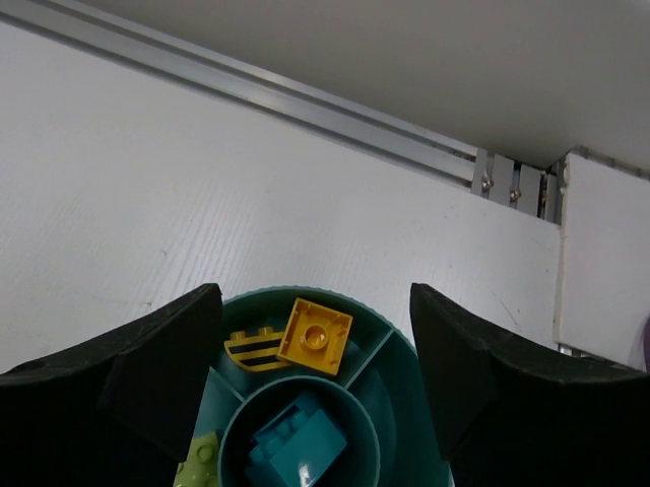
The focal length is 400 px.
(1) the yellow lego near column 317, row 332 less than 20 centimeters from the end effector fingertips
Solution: Yes.
